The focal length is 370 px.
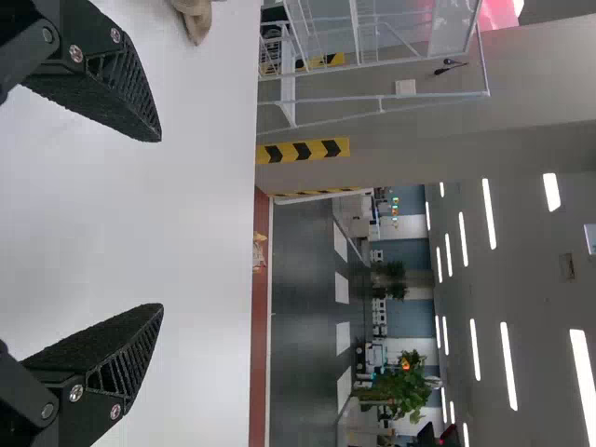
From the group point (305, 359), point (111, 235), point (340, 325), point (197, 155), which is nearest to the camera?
point (111, 235)

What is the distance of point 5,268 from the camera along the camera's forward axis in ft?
0.675

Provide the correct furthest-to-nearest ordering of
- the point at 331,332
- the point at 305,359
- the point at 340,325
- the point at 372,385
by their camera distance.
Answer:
the point at 372,385
the point at 340,325
the point at 331,332
the point at 305,359

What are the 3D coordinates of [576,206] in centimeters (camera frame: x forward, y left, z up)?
(330.9, -250.2, 13.7)

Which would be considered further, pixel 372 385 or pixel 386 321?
pixel 386 321

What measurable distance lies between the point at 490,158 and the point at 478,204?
5147mm

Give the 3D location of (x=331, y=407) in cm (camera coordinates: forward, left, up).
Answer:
(549.7, -43.4, -281.3)

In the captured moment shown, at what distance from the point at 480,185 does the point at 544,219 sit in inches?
115.43

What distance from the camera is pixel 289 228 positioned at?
152.16 inches

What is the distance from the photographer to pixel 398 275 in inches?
412.97

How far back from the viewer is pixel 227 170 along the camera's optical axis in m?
0.499

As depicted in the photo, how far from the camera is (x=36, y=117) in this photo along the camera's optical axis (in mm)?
230

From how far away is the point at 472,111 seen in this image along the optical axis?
2120 millimetres

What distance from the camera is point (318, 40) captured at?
2271 mm

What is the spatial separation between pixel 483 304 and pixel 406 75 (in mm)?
6053

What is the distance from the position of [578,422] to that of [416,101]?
362.6cm

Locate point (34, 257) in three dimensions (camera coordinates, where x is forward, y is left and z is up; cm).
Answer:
(22.3, 16.4, -2.2)

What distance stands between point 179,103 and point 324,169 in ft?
7.211

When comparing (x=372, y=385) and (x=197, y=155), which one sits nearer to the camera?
(x=197, y=155)

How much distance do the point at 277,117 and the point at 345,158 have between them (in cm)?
52.9

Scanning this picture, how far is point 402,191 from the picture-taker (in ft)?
36.078

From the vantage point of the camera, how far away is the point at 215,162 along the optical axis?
18.38 inches

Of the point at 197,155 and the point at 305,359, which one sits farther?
the point at 305,359
